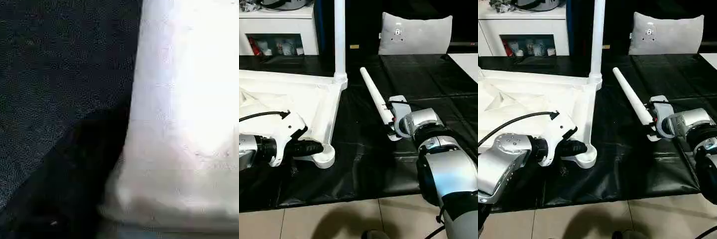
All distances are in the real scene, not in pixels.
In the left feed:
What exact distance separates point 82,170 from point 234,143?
1.43 inches

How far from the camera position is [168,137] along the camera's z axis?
7.3cm

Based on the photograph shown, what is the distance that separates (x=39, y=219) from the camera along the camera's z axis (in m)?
0.064

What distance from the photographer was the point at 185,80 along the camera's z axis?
75 millimetres

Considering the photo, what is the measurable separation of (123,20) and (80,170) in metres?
0.080

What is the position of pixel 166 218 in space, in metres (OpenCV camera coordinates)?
(0.010, 0.021, 0.067)

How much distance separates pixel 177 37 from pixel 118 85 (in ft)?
0.184

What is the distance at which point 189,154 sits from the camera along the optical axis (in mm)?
71

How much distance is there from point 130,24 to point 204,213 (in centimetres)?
9.1

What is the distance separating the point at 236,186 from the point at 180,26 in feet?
0.138

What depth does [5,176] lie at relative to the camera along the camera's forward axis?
0.455 ft

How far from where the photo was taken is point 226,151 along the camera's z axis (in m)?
0.070

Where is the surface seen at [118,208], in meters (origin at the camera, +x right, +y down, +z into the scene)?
(0.000, 0.021, 0.073)

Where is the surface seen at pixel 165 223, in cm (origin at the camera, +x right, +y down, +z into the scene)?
(1.0, 2.2, 6.7)

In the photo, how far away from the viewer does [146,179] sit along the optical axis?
0.073 metres

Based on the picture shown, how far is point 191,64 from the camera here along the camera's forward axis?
75mm

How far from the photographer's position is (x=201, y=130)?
0.072 m

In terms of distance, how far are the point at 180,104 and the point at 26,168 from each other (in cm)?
8.6
